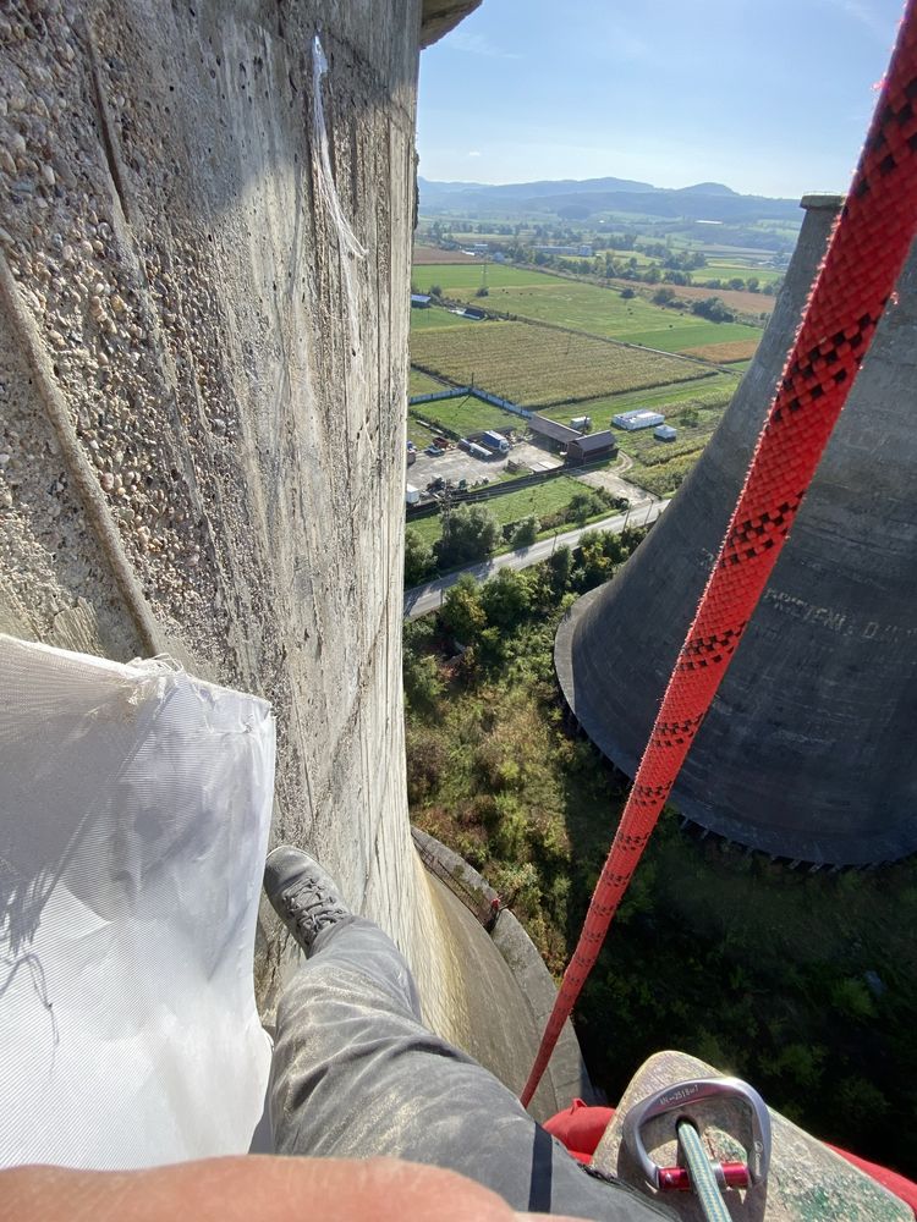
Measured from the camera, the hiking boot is 161cm away.
